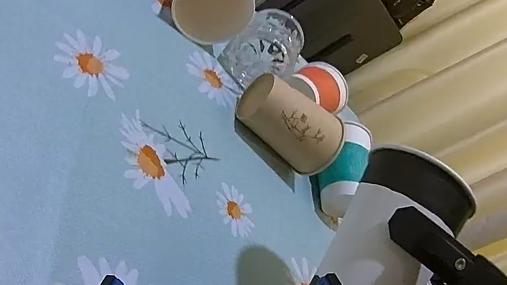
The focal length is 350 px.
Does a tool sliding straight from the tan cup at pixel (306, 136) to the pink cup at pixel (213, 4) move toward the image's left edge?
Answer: Yes
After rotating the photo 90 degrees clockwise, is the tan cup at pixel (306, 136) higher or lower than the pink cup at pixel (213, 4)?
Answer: Lower
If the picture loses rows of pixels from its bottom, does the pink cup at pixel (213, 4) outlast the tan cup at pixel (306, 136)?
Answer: Yes
